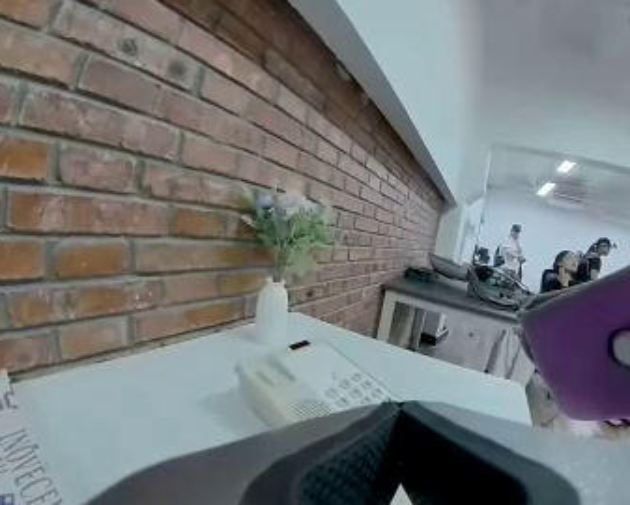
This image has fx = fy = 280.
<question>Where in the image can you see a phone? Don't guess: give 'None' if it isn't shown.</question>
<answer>307,384</answer>
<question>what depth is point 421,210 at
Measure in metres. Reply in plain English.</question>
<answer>Measured from the camera, point 421,210 is 1.8 metres away.</answer>
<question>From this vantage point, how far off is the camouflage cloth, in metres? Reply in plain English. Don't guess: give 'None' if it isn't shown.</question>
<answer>None</answer>
